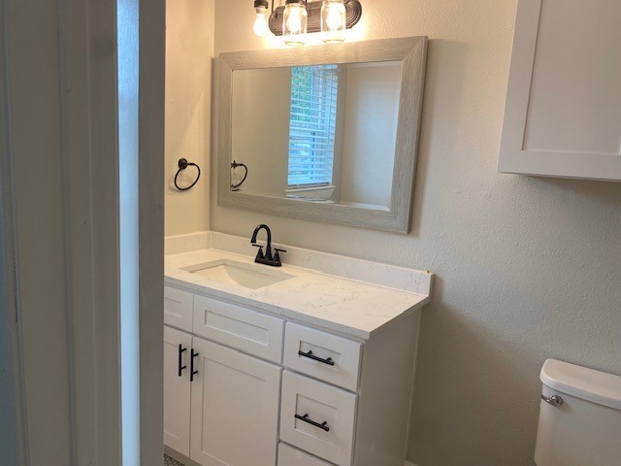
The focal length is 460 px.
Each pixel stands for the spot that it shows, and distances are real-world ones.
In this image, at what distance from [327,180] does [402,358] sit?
0.83 m

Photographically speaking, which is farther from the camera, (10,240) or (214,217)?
(214,217)

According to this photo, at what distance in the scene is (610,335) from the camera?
1.52 meters

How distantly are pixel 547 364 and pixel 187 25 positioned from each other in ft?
6.81

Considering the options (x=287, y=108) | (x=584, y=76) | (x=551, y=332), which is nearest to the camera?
(x=584, y=76)

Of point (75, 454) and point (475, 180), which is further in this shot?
point (475, 180)

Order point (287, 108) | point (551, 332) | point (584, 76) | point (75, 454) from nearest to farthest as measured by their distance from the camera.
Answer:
1. point (75, 454)
2. point (584, 76)
3. point (551, 332)
4. point (287, 108)

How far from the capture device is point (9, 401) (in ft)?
1.24

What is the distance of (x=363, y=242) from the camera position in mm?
1980

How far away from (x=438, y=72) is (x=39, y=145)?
1.62 meters

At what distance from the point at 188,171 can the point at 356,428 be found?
1.47 metres

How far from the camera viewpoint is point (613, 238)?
58.4 inches

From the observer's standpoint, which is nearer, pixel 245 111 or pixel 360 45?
pixel 360 45

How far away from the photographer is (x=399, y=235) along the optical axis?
1.89 m

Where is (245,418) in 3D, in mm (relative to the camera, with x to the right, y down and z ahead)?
(-246, 709, 1742)

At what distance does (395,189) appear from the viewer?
185cm

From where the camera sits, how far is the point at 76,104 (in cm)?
38

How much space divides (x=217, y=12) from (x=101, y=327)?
2184mm

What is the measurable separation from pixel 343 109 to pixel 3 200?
1735 mm

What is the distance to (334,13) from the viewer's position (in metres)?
1.83

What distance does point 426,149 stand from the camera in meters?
1.78

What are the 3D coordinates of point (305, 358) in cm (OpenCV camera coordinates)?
(-2, 43, 156)

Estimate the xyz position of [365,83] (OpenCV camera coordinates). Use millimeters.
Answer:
(226, -618, 1883)
